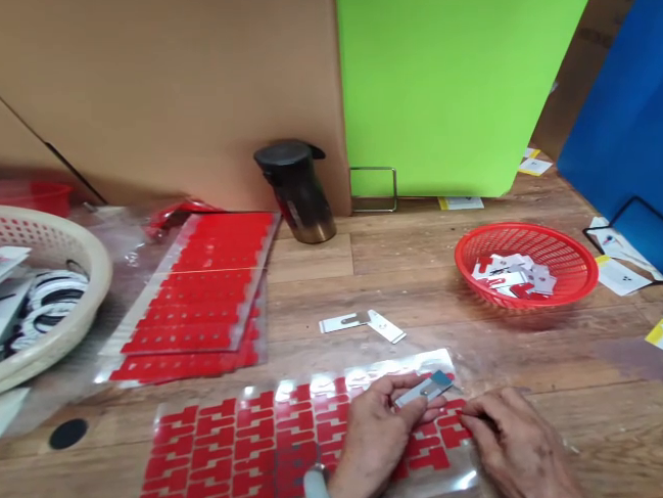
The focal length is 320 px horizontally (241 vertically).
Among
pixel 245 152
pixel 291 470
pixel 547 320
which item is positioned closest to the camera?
pixel 291 470

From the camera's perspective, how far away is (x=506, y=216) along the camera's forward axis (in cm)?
52.1

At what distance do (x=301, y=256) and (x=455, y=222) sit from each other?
0.27 metres

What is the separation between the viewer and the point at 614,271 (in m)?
0.40

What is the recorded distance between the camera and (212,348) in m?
0.41

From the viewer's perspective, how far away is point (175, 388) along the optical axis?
15.40 inches

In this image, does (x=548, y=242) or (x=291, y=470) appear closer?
(x=291, y=470)

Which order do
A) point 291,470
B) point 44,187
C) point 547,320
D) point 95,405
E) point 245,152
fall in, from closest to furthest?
point 291,470, point 547,320, point 95,405, point 245,152, point 44,187

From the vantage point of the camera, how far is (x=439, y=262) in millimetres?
461

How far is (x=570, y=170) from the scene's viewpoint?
0.54 metres

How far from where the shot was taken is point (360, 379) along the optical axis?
0.35 meters

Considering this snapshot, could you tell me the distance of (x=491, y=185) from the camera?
0.51 metres

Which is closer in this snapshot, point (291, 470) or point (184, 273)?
point (291, 470)

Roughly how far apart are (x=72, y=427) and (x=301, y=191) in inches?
16.98

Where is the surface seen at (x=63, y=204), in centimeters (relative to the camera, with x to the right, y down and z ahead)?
(-41.1, -9.1, 59.8)

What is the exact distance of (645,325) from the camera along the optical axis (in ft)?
1.09

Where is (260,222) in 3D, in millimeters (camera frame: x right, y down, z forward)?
(-115, -60, 586)

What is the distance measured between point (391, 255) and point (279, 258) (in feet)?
0.58

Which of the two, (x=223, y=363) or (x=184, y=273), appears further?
(x=184, y=273)

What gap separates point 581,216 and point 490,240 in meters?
0.23

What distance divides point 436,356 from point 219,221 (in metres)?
0.46

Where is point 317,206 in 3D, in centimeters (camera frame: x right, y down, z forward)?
(-1.6, -8.2, 49.1)

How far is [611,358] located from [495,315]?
0.14 meters
